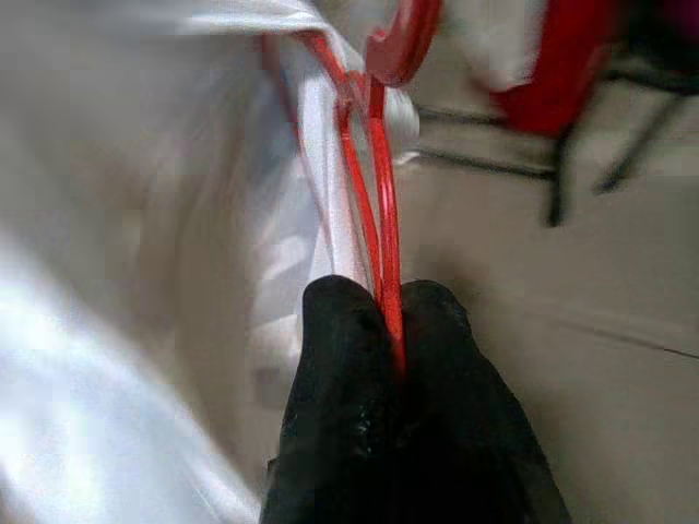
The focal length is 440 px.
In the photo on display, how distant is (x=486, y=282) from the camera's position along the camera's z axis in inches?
34.24

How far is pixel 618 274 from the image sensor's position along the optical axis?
34.15 inches

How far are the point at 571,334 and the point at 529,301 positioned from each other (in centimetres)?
10.0

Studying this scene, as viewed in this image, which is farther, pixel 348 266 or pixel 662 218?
pixel 662 218

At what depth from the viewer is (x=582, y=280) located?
2.849 feet

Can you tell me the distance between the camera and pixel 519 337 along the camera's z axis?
0.84 meters

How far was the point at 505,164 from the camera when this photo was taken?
98.4cm

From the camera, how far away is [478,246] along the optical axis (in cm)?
89.7

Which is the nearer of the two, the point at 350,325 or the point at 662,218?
the point at 350,325

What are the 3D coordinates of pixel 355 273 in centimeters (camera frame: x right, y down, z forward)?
(0.2, 0.5, 10.3)

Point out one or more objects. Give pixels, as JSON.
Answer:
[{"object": "red hanger", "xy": [376, 207]}]

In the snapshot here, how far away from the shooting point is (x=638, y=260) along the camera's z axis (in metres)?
0.87

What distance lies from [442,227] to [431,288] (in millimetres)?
855

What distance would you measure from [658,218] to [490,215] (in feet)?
1.12

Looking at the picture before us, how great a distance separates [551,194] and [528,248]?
5.56 inches

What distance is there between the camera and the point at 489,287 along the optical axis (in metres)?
0.87

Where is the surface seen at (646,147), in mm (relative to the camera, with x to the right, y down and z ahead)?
(563, -198, 818)

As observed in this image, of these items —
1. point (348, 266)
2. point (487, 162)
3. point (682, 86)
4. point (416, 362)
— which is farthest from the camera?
point (487, 162)
